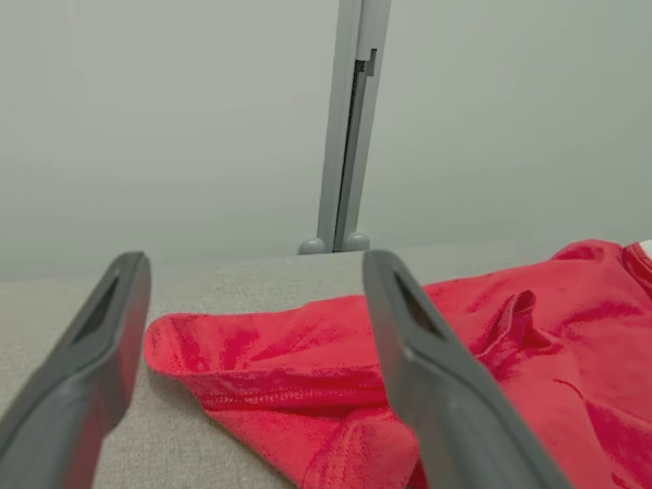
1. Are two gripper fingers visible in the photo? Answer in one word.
Yes
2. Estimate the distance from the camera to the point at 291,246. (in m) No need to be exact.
The image puts the point at 291,246 at a depth of 0.76 m.
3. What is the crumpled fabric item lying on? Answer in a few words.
A grey, textured surface
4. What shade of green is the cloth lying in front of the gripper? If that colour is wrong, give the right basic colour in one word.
Red
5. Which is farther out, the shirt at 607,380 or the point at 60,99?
Between the shirt at 607,380 and the point at 60,99, the more distant from the lens is the point at 60,99.
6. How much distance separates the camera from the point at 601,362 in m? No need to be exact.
The camera is separated from the point at 601,362 by 0.32 m.
